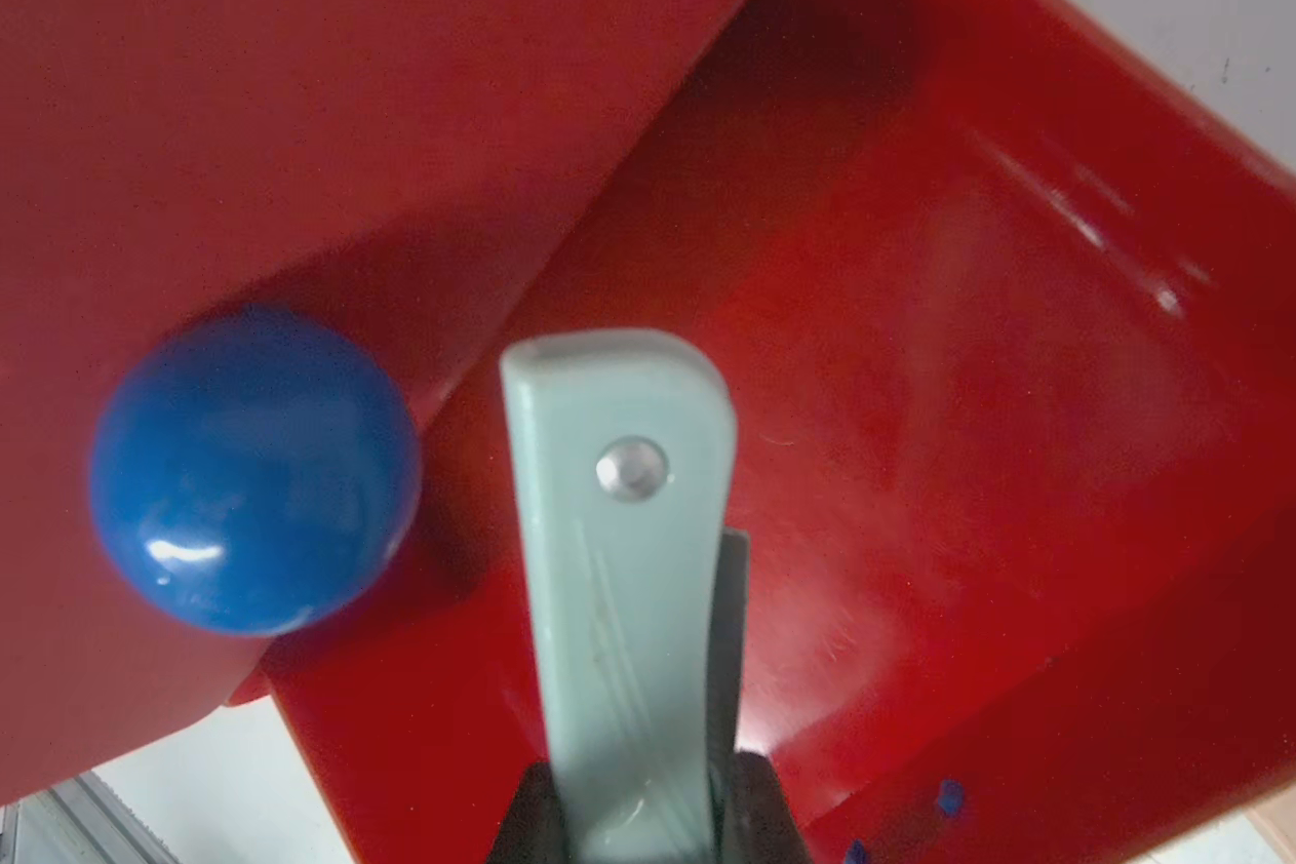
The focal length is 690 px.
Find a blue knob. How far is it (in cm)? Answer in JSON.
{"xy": [254, 477], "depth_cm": 6.6}
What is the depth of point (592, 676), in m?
0.07
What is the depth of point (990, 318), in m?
0.16
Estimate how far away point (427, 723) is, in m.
0.18
